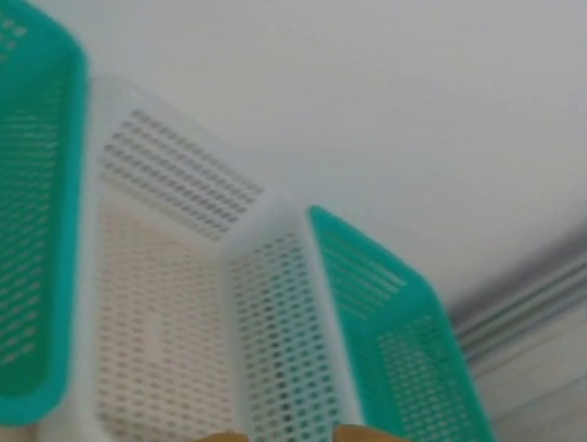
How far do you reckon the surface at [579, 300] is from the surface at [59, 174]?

79.5 cm.

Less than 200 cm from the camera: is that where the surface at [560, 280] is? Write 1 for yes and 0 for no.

1

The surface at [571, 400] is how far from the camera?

88.7 cm.

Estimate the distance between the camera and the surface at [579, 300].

94.0 cm.

